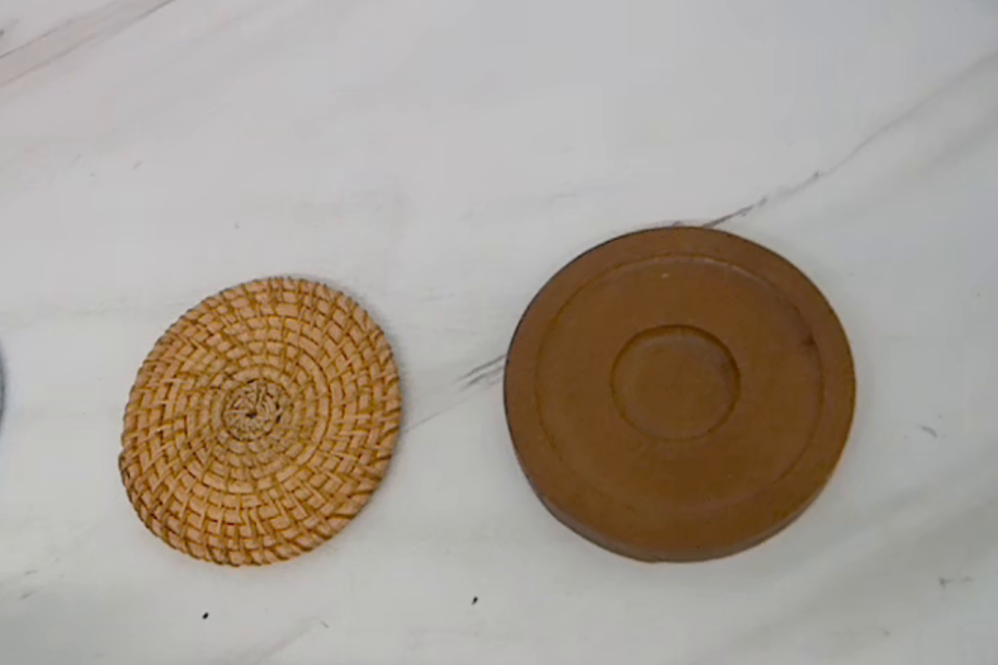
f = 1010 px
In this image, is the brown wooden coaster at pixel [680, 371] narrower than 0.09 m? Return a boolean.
false
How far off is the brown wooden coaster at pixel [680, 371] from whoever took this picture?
333 mm
